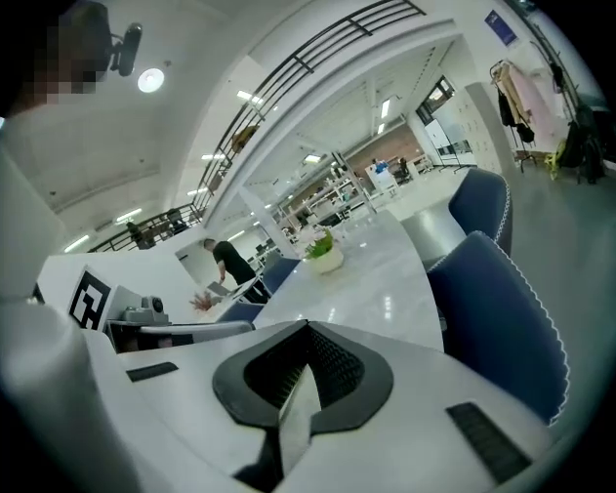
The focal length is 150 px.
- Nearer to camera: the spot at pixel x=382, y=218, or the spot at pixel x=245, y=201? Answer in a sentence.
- Of the spot at pixel x=382, y=218 and the spot at pixel x=245, y=201, the shallower in depth is the spot at pixel x=382, y=218.
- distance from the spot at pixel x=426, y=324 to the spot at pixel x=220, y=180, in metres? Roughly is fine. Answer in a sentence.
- Between the spot at pixel x=426, y=324 and the spot at pixel x=220, y=180, the distance is 4.7 metres.
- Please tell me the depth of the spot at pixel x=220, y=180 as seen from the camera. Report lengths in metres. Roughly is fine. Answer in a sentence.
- The spot at pixel x=220, y=180 has a depth from the camera of 3.6 metres.
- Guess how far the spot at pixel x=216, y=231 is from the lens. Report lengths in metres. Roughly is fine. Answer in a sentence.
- The range from the camera to the spot at pixel x=216, y=231 is 4.7 metres.
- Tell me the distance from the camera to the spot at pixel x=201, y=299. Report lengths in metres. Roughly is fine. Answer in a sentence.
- The distance from the camera to the spot at pixel x=201, y=299 is 1.1 metres.
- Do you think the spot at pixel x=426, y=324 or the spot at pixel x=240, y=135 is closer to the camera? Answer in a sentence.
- Out of the spot at pixel x=426, y=324 and the spot at pixel x=240, y=135, closest to the camera is the spot at pixel x=426, y=324.
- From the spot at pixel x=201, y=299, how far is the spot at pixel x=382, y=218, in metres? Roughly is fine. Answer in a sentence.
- Going straight from the spot at pixel x=201, y=299 to the spot at pixel x=382, y=218 covers 1.6 metres.
